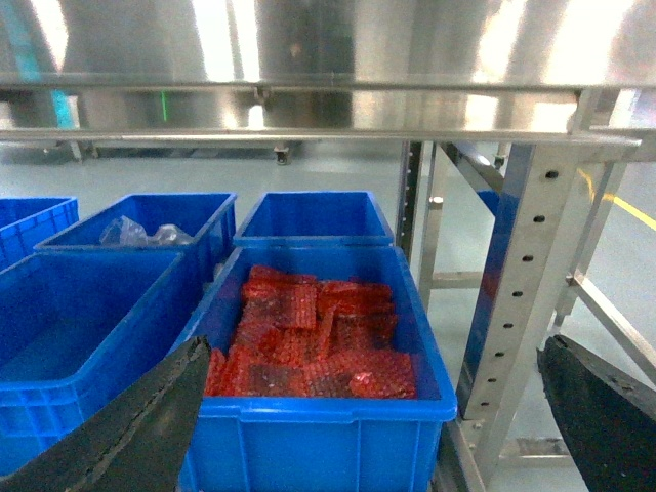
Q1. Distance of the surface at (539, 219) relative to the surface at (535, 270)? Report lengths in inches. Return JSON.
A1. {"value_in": 2.5}

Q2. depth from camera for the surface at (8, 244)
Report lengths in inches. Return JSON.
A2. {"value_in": 40.6}

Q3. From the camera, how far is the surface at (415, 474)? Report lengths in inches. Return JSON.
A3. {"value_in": 19.7}

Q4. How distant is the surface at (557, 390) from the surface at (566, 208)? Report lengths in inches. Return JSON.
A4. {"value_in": 16.2}

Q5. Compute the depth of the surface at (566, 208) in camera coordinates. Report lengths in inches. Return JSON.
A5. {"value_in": 17.5}

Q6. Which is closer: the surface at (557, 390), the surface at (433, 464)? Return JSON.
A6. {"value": "surface at (557, 390)"}

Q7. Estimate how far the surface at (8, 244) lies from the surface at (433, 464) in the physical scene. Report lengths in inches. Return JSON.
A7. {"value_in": 44.1}

